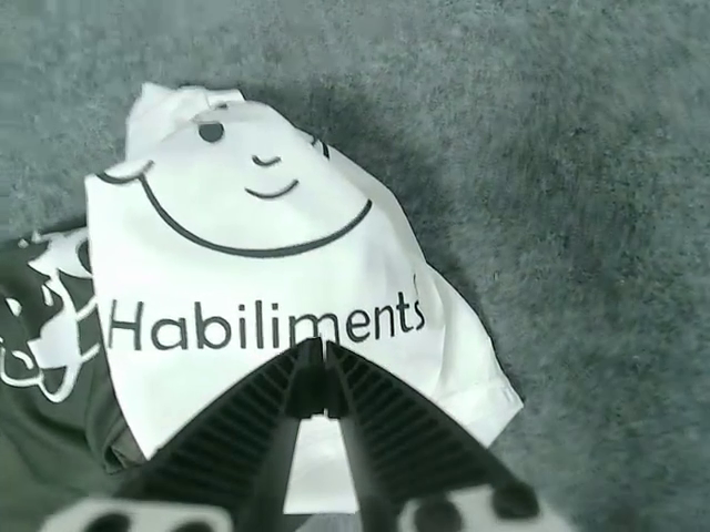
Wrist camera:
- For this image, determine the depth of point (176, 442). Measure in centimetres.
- Its depth is about 9.2 cm.
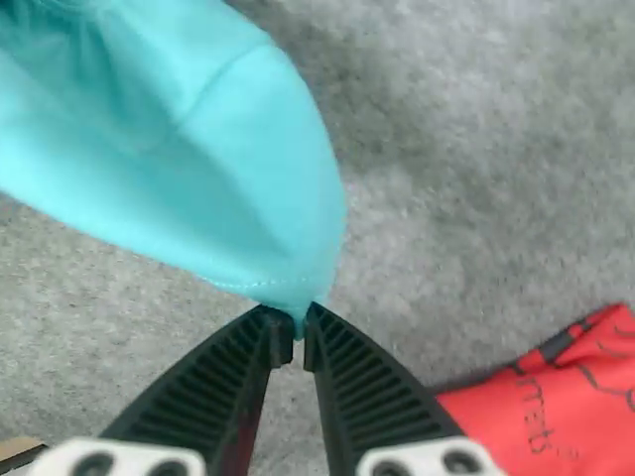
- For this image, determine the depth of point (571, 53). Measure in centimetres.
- Its depth is about 21.9 cm.
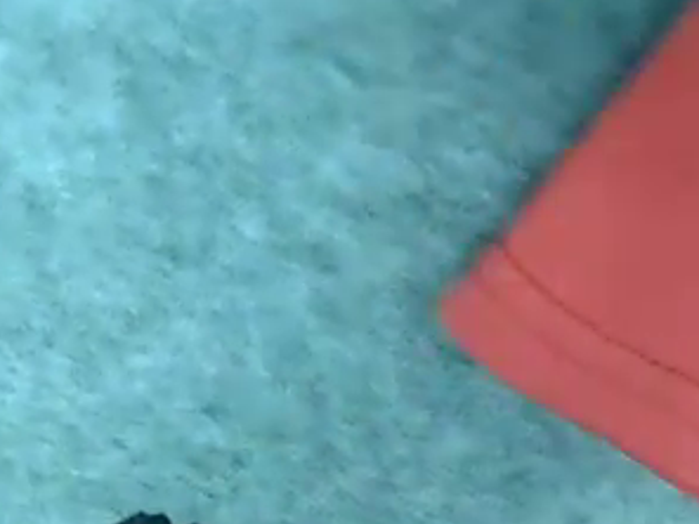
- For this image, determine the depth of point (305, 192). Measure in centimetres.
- Its depth is about 18.3 cm.
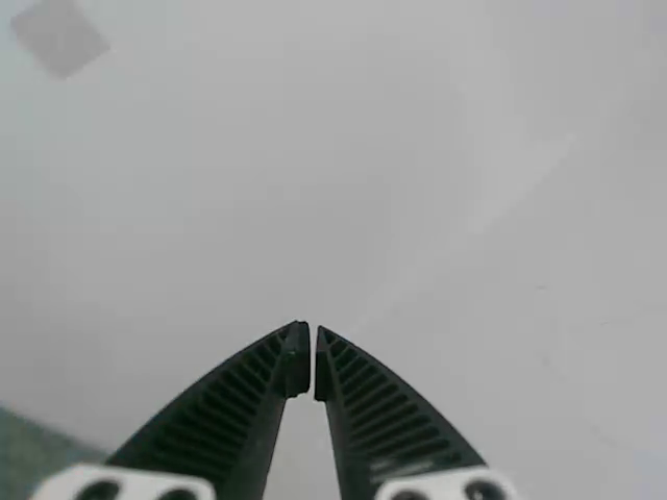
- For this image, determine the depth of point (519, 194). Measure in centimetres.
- Its depth is about 68.5 cm.
